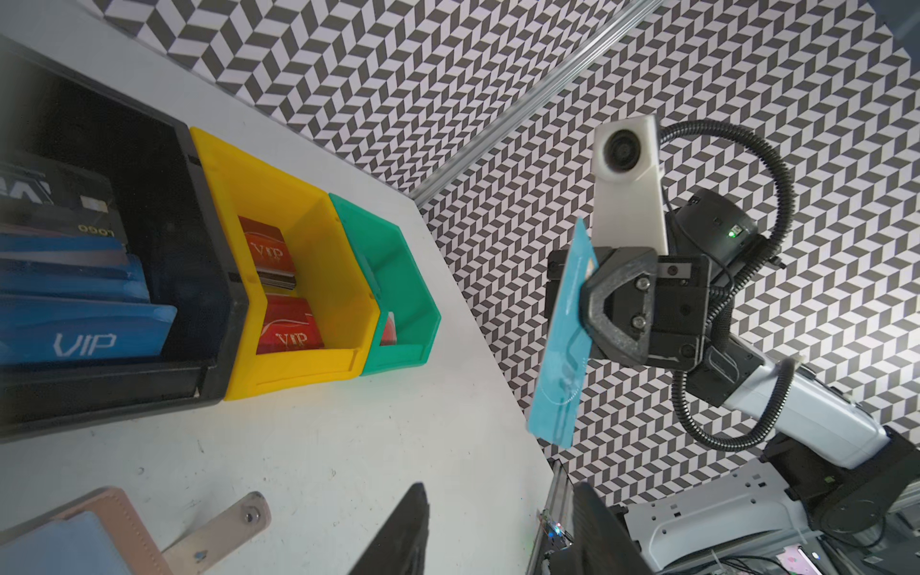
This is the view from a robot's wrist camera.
### Of left or right, which half of the picture lacks the part of the yellow bin at pixel column 254, row 190?
right

### Suppose a half-photo thumbnail must exclude the part of the yellow bin at pixel column 254, row 190. Which half, left or right, should it show?
right

